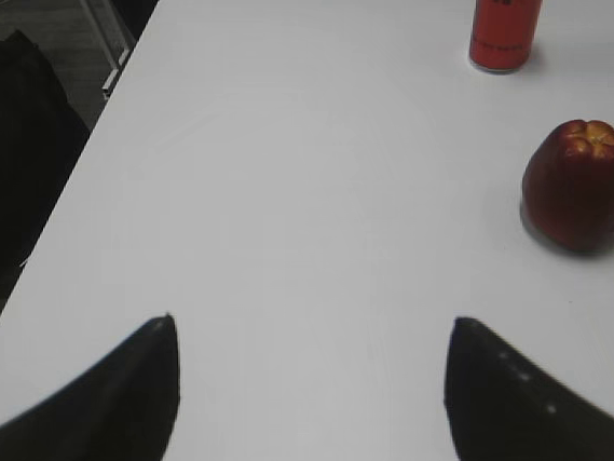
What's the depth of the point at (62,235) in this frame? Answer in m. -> 0.416 meters
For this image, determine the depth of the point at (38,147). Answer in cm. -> 84.1 centimeters
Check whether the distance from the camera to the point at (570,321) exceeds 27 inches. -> No
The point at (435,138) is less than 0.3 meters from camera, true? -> No
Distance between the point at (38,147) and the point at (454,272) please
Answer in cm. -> 72.7 centimeters
